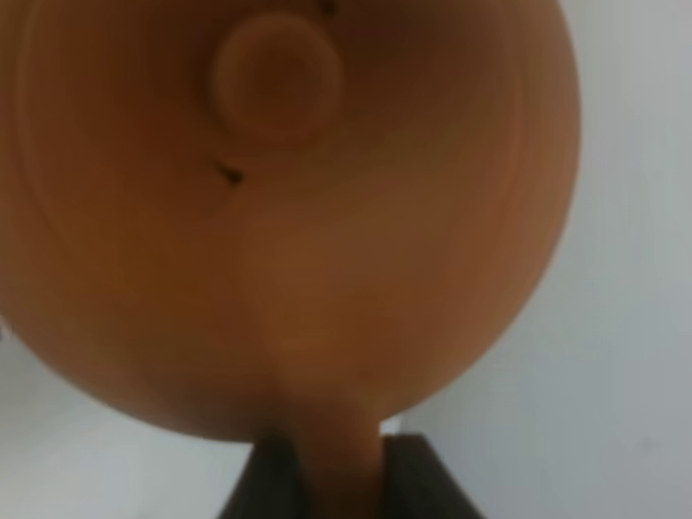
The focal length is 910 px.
The real-world distance between point (232,516) and point (331,467) is approximately 1.4 cm.
Taking point (331,467) as the reference, point (632,3) is farther away by 33.2 cm.
Out of point (374,488) and point (422,427), the one further from the camera is point (422,427).
